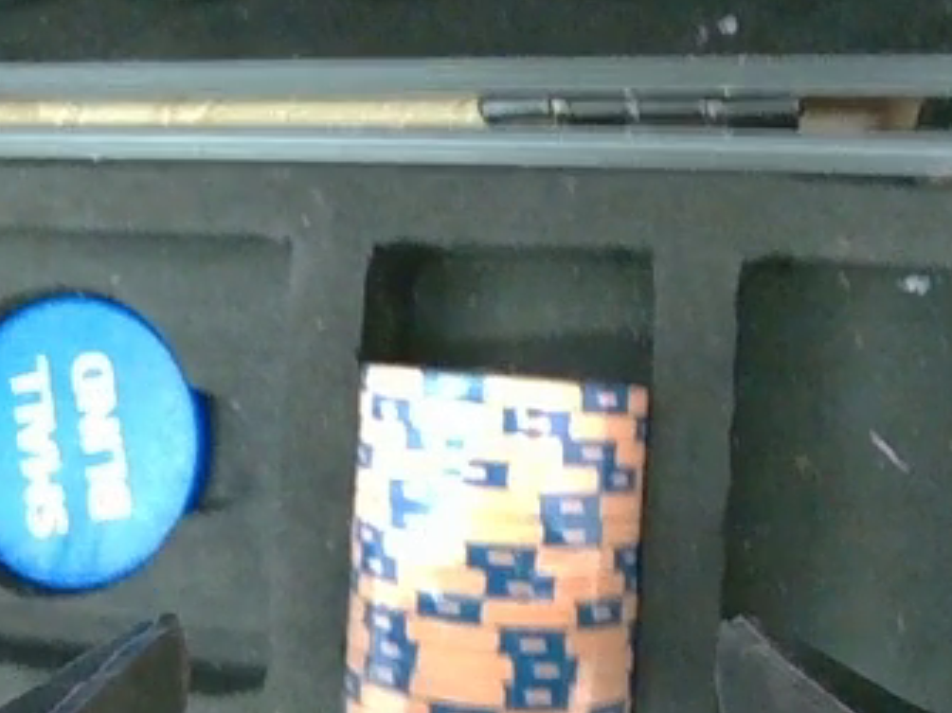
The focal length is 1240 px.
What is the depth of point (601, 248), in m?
0.169
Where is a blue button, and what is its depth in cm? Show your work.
Position in the image: (75, 421)
Edges: (4, 318), (140, 567)
Span in the image = √((140 − 4)² + (567 − 318)²) = 284 px
Real span ≈ 4.9 cm
Distance from the camera = focal length × real span / span in the image = 1240 × 4.9 / 284 = 21.4 cm
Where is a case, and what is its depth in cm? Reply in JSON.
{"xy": [905, 308], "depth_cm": 17.8}
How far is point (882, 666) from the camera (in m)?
0.177
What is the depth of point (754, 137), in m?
0.164
